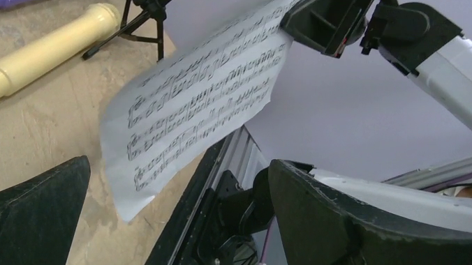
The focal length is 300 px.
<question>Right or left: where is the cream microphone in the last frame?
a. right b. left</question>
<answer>b</answer>
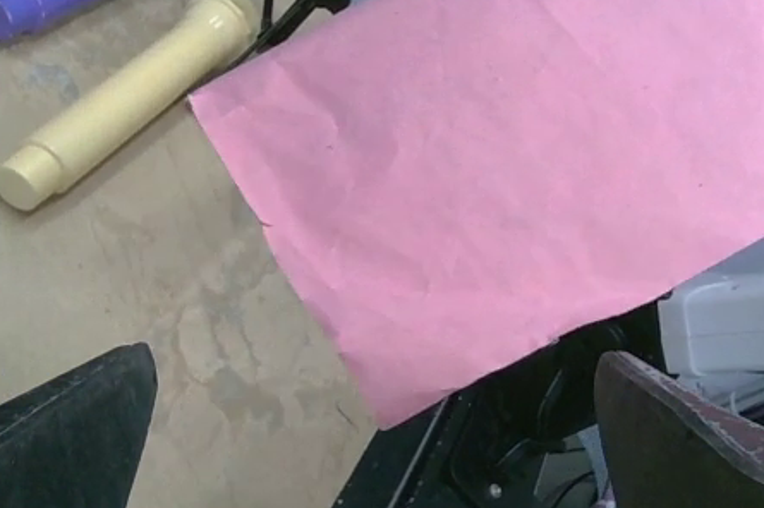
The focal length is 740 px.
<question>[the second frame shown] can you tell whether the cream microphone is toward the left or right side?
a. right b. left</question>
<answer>b</answer>
